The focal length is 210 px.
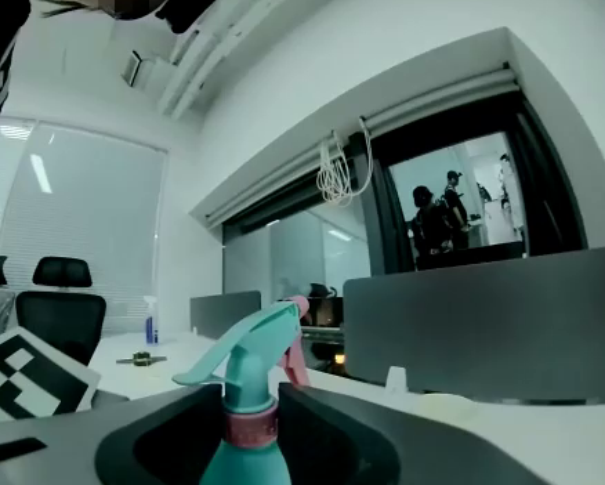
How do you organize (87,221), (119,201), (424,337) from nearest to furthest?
(424,337), (87,221), (119,201)

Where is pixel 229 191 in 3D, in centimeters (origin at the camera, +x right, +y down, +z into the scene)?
(-49.2, -37.2, 141.4)

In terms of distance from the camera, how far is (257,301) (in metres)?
0.73

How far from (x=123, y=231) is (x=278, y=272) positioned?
1.49 metres

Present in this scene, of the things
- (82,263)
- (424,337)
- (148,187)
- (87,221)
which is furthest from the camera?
(148,187)

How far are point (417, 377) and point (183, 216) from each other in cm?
183.0

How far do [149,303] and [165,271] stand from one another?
2.224 ft

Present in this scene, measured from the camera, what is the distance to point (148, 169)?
57.65 inches

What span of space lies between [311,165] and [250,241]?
3.721 ft

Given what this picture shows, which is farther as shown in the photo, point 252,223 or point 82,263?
point 252,223

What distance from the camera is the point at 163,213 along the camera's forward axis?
1.48m

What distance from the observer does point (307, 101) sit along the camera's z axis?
94.6 centimetres

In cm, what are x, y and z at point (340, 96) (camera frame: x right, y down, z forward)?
(17.8, -60.4, 82.7)

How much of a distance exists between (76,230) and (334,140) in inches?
67.83

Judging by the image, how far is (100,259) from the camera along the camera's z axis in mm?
1034

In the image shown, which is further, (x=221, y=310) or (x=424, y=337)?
(x=221, y=310)

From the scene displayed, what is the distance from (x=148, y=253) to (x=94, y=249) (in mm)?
407

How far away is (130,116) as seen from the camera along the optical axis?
139.3 centimetres

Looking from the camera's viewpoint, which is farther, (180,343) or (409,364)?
(180,343)

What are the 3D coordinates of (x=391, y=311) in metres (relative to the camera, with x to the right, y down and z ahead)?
(0.193, 0.138, 0.427)

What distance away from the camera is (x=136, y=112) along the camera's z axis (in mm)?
1438

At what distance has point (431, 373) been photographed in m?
0.34

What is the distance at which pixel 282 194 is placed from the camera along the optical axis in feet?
5.22
